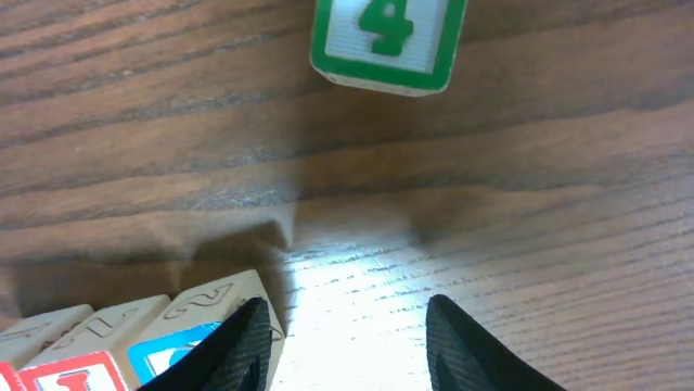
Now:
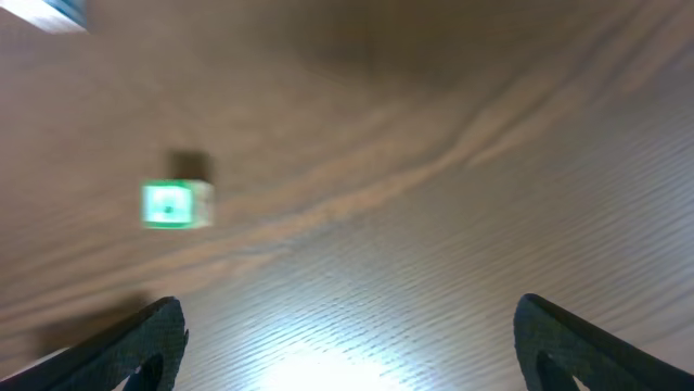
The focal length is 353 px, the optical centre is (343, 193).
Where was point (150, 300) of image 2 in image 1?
[248, 249]
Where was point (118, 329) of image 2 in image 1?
on the gripper
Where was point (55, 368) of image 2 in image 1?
on the gripper
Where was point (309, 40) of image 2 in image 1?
out of view
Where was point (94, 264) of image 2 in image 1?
[130, 152]
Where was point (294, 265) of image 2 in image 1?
[593, 228]
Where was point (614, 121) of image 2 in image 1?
out of view
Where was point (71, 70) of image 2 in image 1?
out of view
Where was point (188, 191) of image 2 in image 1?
out of view
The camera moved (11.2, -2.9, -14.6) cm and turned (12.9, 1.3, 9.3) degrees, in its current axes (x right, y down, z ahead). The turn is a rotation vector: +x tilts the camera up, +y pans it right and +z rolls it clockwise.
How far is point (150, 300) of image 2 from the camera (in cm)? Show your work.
Same point in image 1: (248, 249)
Lens distortion: small
Corrected for the turn = (248, 249) rotated by (-12.9, -1.3, -9.3) degrees = (250, 352)
Disparity in x = 250 - 150 = 100 px
Pixels from centre = 250 - 343 = -93 px
Depth = (focal length · move right - pixels from centre · move ahead) / disparity = (353 · 11.2 - (-93) · (-14.6)) / 100 = (3953.6 - 1357.8) / 100 = 2595.8 / 100 = 26.0 cm
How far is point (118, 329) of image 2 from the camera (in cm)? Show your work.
Same point in image 1: it moves with the camera, so can't triangulate
Depth by eye ≈ 7.7 cm
